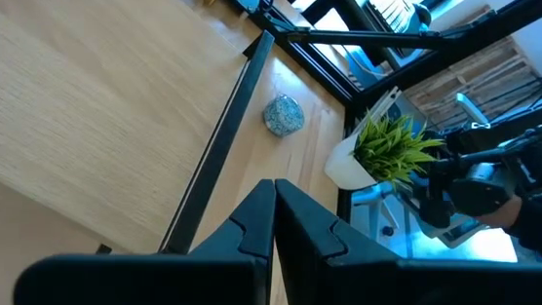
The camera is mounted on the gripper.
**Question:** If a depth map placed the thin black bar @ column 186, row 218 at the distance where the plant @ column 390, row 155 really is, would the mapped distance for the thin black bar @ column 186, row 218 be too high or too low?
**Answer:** too high

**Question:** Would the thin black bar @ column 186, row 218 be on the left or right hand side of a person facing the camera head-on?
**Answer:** right

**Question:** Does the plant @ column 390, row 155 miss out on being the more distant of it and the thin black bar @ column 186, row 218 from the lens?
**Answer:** no

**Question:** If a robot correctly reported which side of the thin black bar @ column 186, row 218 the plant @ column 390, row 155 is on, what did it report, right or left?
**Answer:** right

